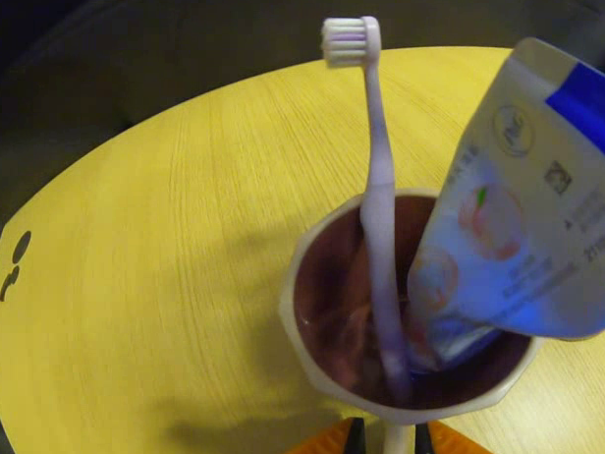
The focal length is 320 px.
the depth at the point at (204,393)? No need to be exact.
17 centimetres
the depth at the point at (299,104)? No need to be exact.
33 centimetres
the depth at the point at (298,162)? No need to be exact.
27 centimetres
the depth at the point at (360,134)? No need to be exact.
28 centimetres
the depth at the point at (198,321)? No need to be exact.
20 centimetres
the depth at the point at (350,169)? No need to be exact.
25 centimetres
